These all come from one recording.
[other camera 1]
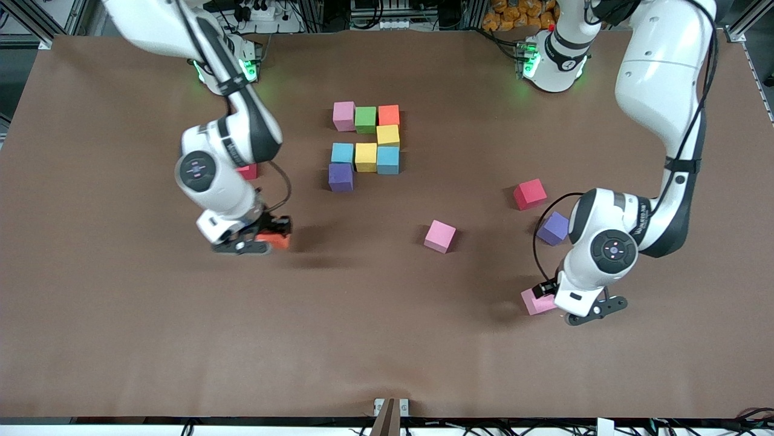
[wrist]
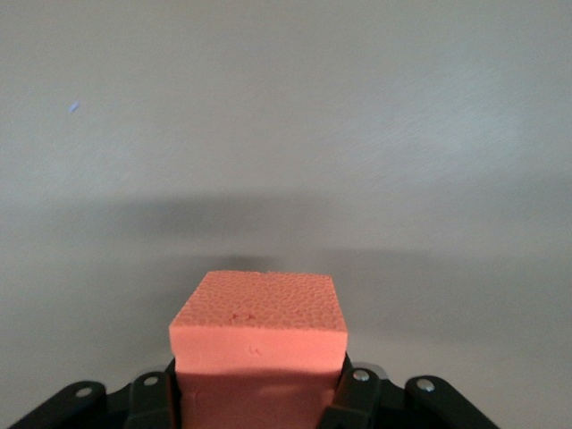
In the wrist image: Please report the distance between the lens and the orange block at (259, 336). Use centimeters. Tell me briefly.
Around 11.2cm.
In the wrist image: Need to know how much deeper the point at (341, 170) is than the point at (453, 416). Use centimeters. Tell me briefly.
16.0cm more distance.
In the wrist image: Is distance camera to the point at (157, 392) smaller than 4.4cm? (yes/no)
No
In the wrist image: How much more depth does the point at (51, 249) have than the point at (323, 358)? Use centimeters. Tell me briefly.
16.2cm behind.
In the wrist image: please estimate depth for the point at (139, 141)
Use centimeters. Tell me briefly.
Its depth is about 26.1cm.
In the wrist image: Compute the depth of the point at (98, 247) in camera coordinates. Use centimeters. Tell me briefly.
The depth is 27.3cm.
